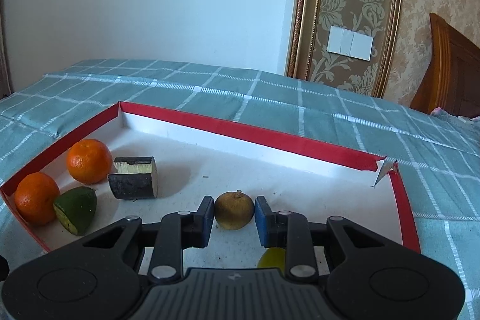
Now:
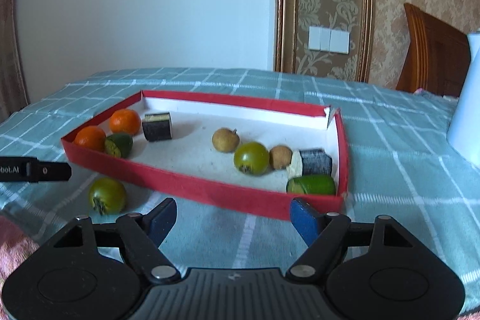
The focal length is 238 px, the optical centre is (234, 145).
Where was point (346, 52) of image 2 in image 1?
[367, 59]
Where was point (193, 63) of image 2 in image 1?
[192, 55]
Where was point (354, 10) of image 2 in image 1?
[380, 14]
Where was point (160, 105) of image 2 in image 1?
[144, 126]
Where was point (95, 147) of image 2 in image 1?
[40, 214]
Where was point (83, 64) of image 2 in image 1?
[70, 49]
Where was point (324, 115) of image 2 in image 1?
[375, 169]
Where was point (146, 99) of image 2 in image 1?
[126, 115]
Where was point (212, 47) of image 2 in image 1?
[216, 38]
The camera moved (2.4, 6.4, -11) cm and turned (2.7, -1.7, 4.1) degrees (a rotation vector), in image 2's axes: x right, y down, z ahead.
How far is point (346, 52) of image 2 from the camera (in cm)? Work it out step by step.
In image 1: (367, 59)
Lens distortion: too large to triangulate
Depth by eye: about 80.4 cm
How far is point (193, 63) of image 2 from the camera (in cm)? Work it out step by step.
In image 1: (192, 55)
Lens distortion: too large to triangulate
Depth by eye: about 89.6 cm
